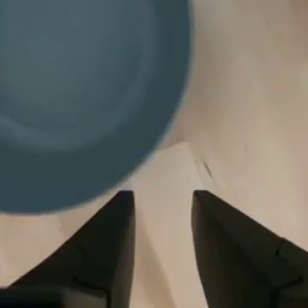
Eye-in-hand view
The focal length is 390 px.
Prompt: Given the surface at (x=201, y=44) and the surface at (x=204, y=245), return the one farther from the camera. Answer in a sentence.
Response: Between the surface at (x=201, y=44) and the surface at (x=204, y=245), the object deeper in the scene is the surface at (x=201, y=44).

Prompt: For this image, determine the depth of the surface at (x=201, y=107). Use cm. Answer in a sentence.
Response: The estimated depth of the surface at (x=201, y=107) from the camera is 21.8 centimeters.

Prompt: Report the point-to-point distance between the bowl @ (x=17, y=62) and the surface at (x=266, y=44). Use cm. Answer in a sentence.
Response: From the bowl @ (x=17, y=62) to the surface at (x=266, y=44) it is 13.9 centimeters.

Prompt: Give me the direct distance from the surface at (x=230, y=186) to the surface at (x=204, y=245). Use cm. Answer in a sentence.
Response: As the crow flies, the surface at (x=230, y=186) to the surface at (x=204, y=245) is 13.5 centimeters.

Prompt: Roughly how far is the surface at (x=109, y=124) from the surface at (x=172, y=139) in the actual scene? Use cm. Answer in a sentence.
Response: The Euclidean distance from the surface at (x=109, y=124) to the surface at (x=172, y=139) measures 3.7 centimeters.

Prompt: The bowl @ (x=17, y=62) — depth? Use cm. Answer in a sentence.
Response: Seen from the camera, the bowl @ (x=17, y=62) lies at a depth of 22.1 centimeters.

Prompt: Depth estimate for the surface at (x=109, y=124), please. Use cm. Answer in a sentence.
Response: The photo places the surface at (x=109, y=124) at a depth of 22.0 centimeters.

